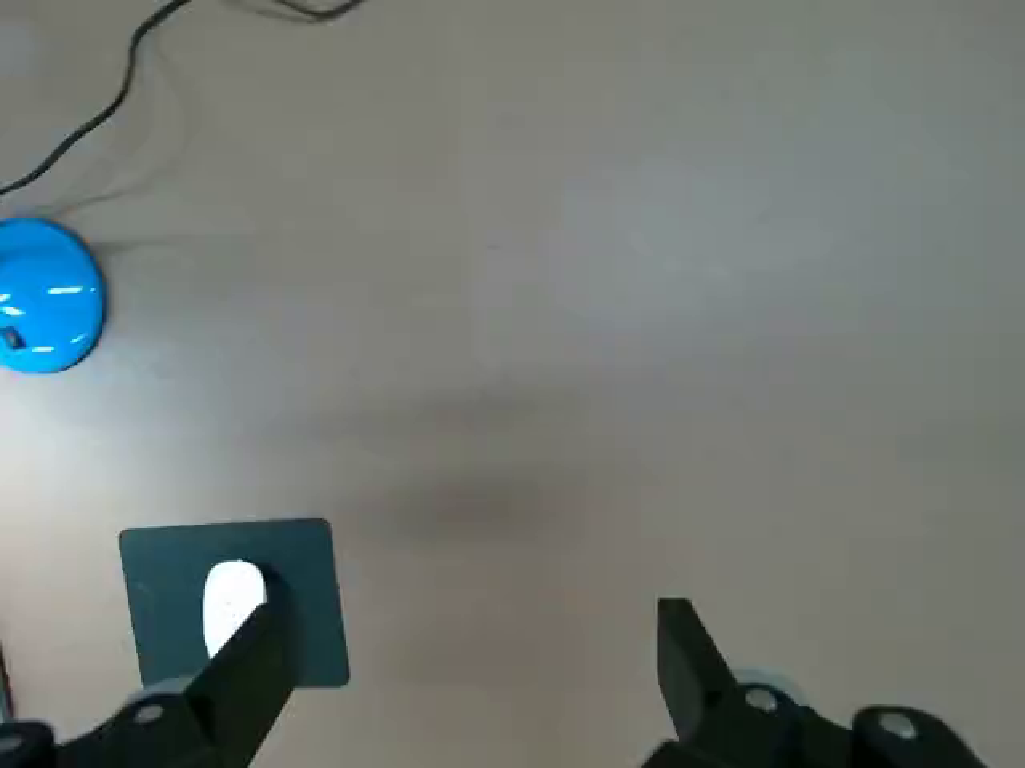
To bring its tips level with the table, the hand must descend 37 centimetres.
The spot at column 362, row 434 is 0 centimetres above the table.
